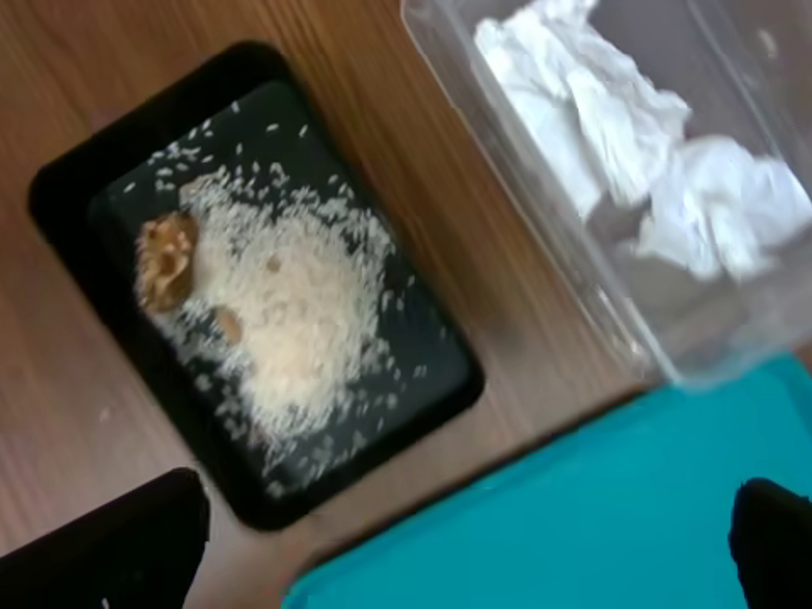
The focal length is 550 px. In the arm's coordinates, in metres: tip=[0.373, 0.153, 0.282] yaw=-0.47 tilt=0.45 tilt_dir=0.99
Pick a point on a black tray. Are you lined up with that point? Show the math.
Black tray: at (95, 197)
Spot straight below the gripper: (449, 350)
Error right in the image ≈ -0.244 m
Error up in the image ≈ 0.104 m
Image right, in the arm's axes = (cos(yaw), sin(yaw)) = (cos(-0.47), sin(-0.47)) = (0.892, -0.453)
Image up, in the arm's axes = (-sin(yaw), cos(yaw)) = (0.453, 0.892)
Move = error right × image right + error up × image up = -0.244 × (0.892, -0.453) + 0.104 × (0.453, 0.892) = (-0.171, 0.203) m
New position = tip + move = (0.373, 0.153) + (-0.171, 0.203) = (0.202, 0.356) m
Distance to move = √((-0.171)² + 0.203²) = 0.265 m
Lined up (within 0.02 m)? 0.265 ≥ 0.02, so no
